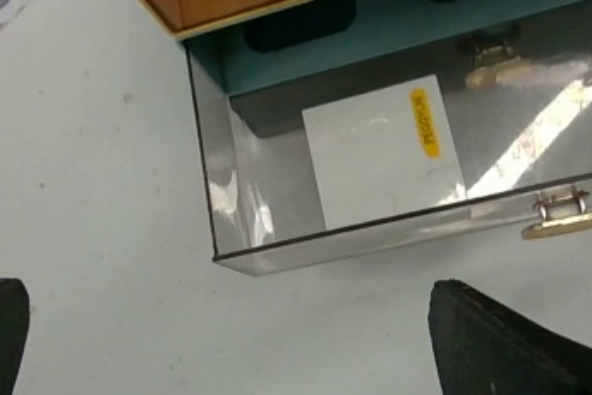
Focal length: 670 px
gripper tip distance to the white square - 23 centimetres.
